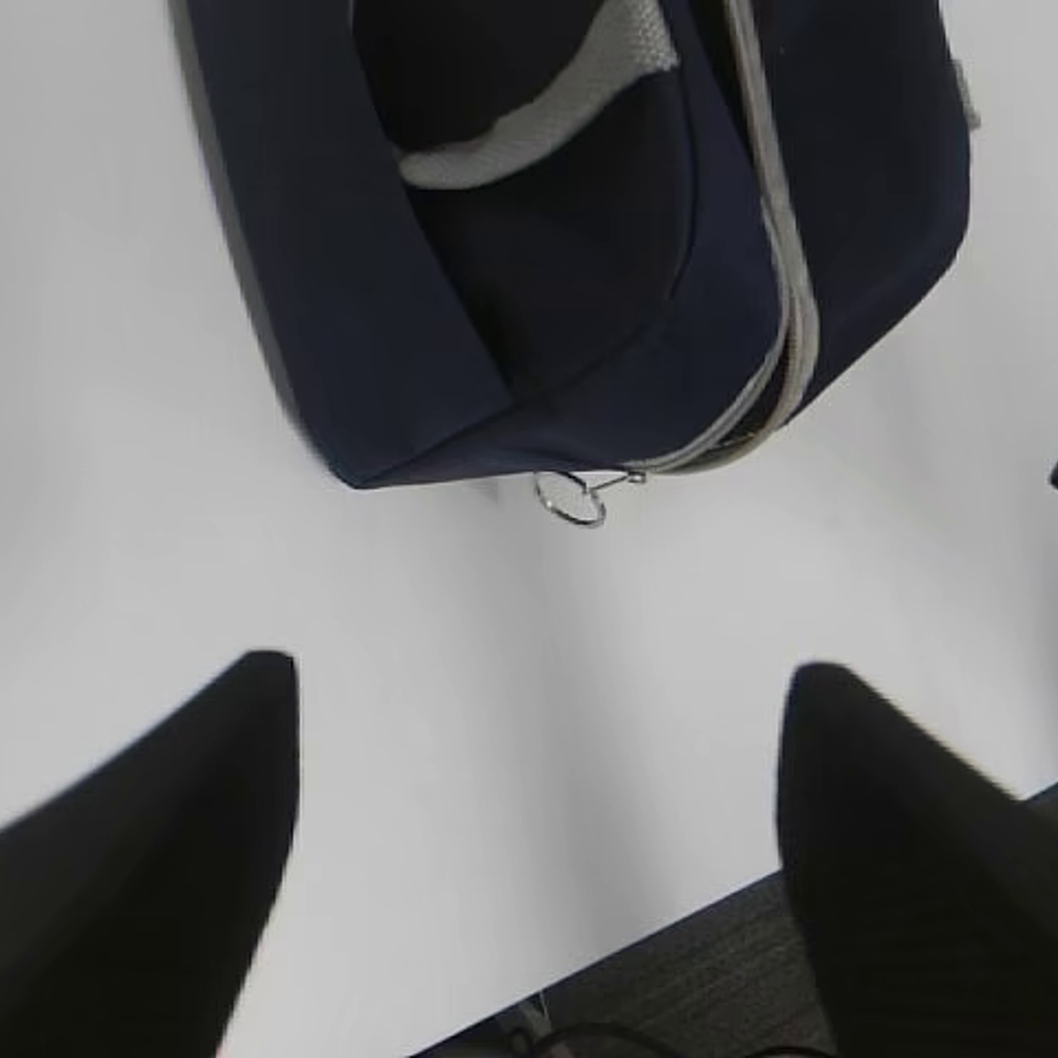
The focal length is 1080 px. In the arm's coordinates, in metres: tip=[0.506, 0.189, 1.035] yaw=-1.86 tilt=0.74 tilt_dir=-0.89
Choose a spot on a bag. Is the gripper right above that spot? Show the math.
Bag: pixel (556, 245)
Going straight down, the gripper lands at: (155, 749)
Offset right in the image ≈ 0.055 m
Offset up in the image ≈ 0.121 m
Image right, in the arm's axes = (cos(yaw), sin(yaw)) = (cos(-1.86), sin(-1.86)) = (-0.285, -0.958)
Image up, in the arm's axes = (-sin(yaw), cos(yaw)) = (0.958, -0.285)
Move = offset right × image right + offset up × image up = 0.055 × (-0.285, -0.958) + 0.121 × (0.958, -0.285) = (0.100, -0.087) m
New position = tip + move = (0.506, 0.189) + (0.100, -0.087) = (0.606, 0.102) m
Distance to move = √(0.100² + (-0.087)²) = 0.133 m
Lined up (within 0.02 m)? 0.133 ≥ 0.02, so no
